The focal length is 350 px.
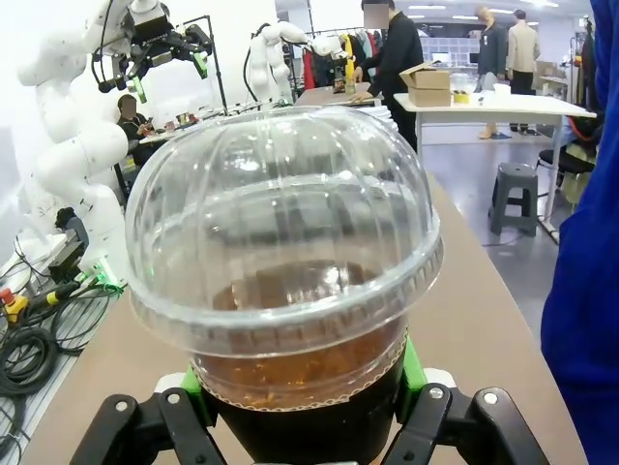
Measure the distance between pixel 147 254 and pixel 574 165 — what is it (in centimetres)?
281.5

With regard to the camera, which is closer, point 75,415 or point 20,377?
point 75,415

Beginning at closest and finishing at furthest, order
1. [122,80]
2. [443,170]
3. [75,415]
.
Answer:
1. [75,415]
2. [122,80]
3. [443,170]

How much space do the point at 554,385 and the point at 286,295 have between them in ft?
1.138

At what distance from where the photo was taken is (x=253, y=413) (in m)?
0.090

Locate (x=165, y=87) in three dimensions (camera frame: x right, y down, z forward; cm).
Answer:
(-95.8, -101.9, 203.1)

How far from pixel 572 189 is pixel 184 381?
3.017 m

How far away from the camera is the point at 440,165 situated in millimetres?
3353

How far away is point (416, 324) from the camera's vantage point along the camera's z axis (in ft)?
1.296

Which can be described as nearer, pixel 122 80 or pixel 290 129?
pixel 290 129

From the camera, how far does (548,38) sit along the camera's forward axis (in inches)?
156.58

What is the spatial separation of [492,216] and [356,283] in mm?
2358

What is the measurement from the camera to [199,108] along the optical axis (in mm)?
2323

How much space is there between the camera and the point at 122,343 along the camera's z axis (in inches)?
16.90

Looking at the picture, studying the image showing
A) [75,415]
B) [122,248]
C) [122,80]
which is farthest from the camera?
[122,248]

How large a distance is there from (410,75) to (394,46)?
430mm

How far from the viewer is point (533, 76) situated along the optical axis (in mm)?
3737

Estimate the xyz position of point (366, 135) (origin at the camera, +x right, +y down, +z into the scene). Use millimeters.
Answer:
(15, -29, 91)

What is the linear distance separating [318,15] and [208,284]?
16.426 feet

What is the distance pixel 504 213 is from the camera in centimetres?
203.3

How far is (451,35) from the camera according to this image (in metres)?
4.354

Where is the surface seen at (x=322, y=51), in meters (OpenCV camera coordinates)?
(0.083, -1.309, 2.176)
